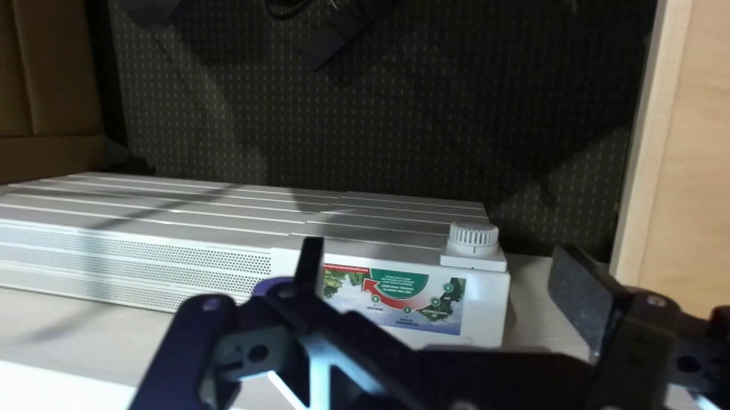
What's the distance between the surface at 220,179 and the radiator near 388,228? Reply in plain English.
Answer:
The vector from the surface at 220,179 to the radiator near 388,228 has a length of 30.5 in.
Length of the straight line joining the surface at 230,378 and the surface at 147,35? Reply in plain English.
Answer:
The direct distance between the surface at 230,378 and the surface at 147,35 works out to 54.9 in.
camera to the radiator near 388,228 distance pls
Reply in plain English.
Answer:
The estimated depth of the radiator near 388,228 from the camera is 27.3 in.
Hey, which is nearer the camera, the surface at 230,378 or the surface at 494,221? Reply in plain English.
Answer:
Comparing the surface at 230,378 with the surface at 494,221, the nearer to the camera is the surface at 230,378.
